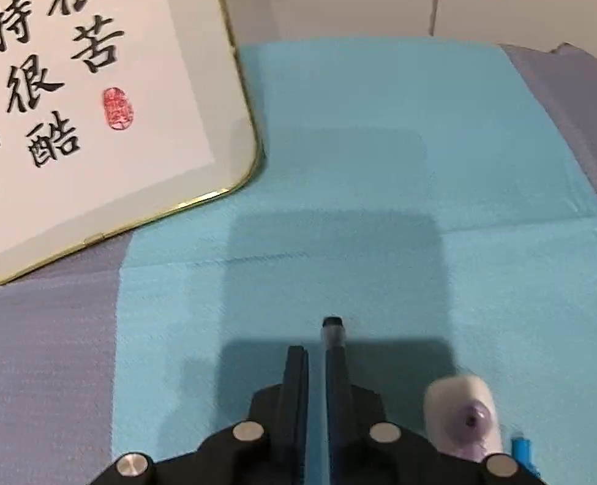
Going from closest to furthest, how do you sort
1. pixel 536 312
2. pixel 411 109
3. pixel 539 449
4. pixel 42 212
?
pixel 539 449 → pixel 536 312 → pixel 42 212 → pixel 411 109

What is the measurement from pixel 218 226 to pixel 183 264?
0.024 m

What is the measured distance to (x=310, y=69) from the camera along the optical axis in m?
0.234

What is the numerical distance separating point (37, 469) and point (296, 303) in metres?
0.145

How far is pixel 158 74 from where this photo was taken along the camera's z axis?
0.142m

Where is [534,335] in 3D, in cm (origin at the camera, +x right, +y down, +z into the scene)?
(9.6, 3.7, 12.8)

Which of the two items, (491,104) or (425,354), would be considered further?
(491,104)

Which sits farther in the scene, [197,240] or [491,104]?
[491,104]

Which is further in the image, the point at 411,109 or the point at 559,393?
the point at 411,109

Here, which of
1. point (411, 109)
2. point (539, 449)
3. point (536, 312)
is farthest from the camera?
point (411, 109)

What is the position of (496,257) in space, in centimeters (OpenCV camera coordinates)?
(8.7, 0.6, 14.9)

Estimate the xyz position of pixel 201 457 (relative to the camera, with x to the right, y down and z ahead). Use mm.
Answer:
(-21, 44, 67)

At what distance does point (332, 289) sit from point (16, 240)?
164 millimetres

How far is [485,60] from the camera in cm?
23.5

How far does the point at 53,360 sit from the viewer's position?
0.468ft

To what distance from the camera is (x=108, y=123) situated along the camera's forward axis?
5.73 inches

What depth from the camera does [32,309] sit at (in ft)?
0.516

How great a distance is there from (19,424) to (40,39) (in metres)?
0.174

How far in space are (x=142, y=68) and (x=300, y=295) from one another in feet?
0.386

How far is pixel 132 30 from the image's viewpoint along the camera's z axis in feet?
0.423

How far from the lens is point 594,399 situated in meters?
0.109

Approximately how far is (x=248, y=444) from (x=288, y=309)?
7.8 centimetres

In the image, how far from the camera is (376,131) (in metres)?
0.195
